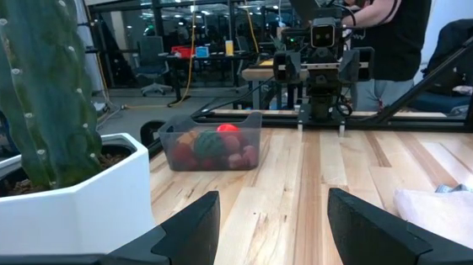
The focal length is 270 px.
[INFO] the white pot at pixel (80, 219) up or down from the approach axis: Down.
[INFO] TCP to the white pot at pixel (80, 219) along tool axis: 7.3 cm.
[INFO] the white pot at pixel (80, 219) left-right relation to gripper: Left.
